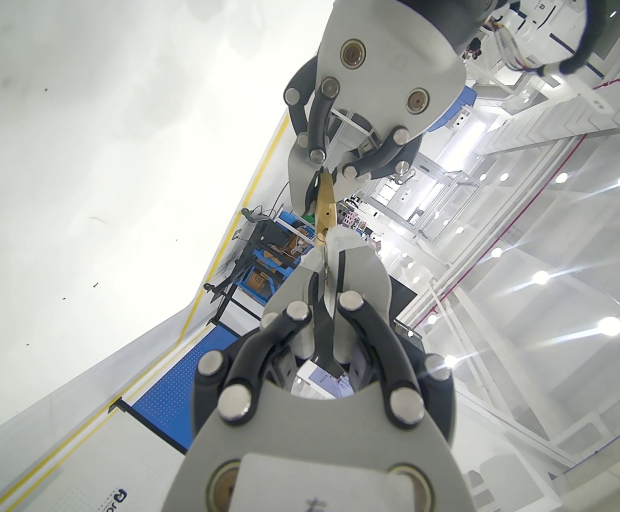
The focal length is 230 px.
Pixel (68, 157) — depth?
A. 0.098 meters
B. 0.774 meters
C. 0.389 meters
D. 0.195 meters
D. 0.195 meters
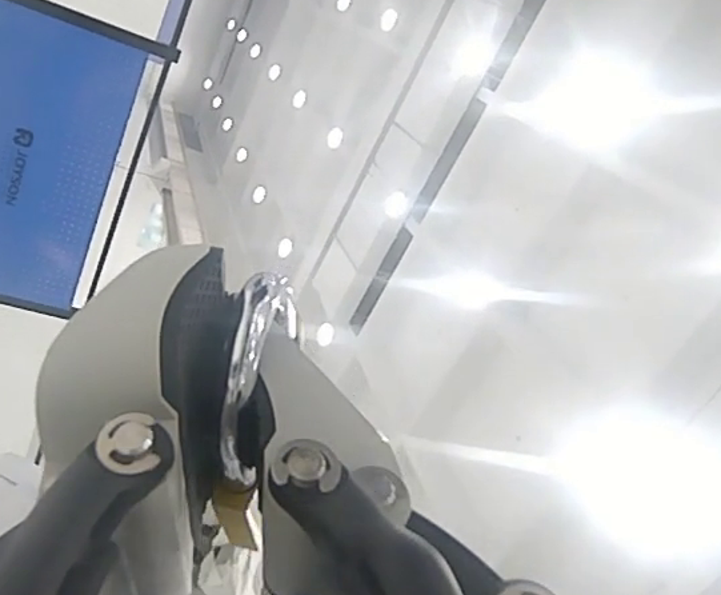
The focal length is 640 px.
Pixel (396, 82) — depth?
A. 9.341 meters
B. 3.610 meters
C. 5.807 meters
C. 5.807 meters
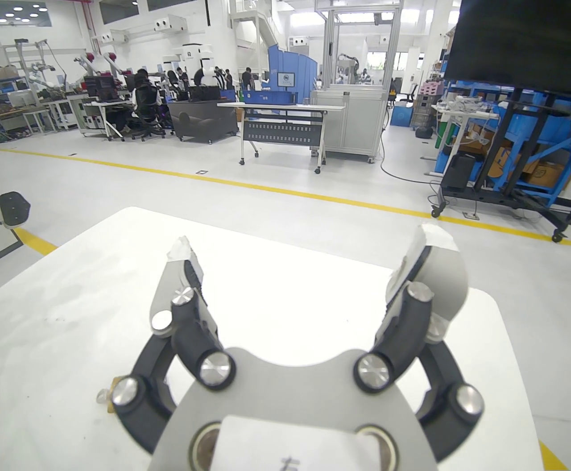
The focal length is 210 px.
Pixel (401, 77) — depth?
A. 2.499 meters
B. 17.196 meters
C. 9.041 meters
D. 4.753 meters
D. 4.753 meters
